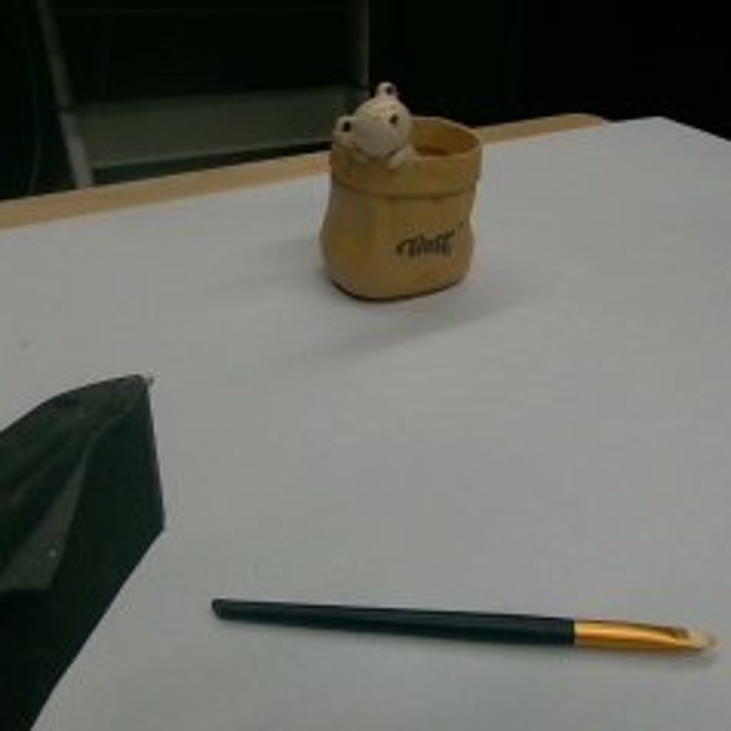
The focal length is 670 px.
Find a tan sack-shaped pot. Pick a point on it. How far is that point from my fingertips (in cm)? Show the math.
Where the fingertips would meet: pixel (475, 413), depth ~ 11.4 cm
Tan sack-shaped pot: pixel (397, 238), depth ~ 33.2 cm
Ahead = object depth - fingertip depth = 33.2 - 11.4 = 21.8 cm
Right of the fingertips ~ -2.0 cm
Down from the fingertips ~ -7.3 cm
Total distance = sqrt(ahead**2 + right**2 + down**2) = sqrt(21.8**2 + (-2.0)**2 + (-7.3)**2) = 23.1 cm
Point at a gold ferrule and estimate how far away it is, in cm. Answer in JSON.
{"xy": [615, 637], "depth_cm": 19.9}
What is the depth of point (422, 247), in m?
0.340
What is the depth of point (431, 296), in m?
0.366
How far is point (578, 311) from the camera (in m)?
0.363
